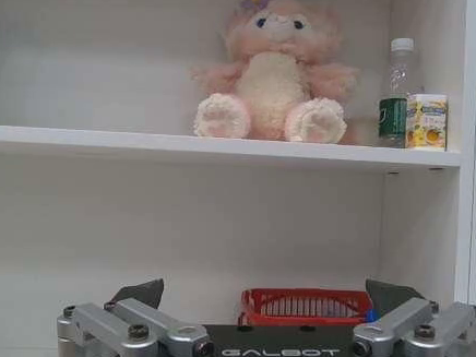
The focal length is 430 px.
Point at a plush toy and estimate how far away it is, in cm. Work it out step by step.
Position in the image: (280, 91)
Edges: (219, 65), (356, 72)
Size in the image = √((356 - 219)² + (72 - 65)²) = 137 px
Real size ≈ 20.5 cm
Depth = focal length · real size / size in the image = 430 · 20.5 / 137 = 64.3 cm
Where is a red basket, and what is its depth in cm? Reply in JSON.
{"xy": [265, 306], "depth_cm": 73.5}
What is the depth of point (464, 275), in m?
0.534
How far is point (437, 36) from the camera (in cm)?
60.5
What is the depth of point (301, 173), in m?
0.754
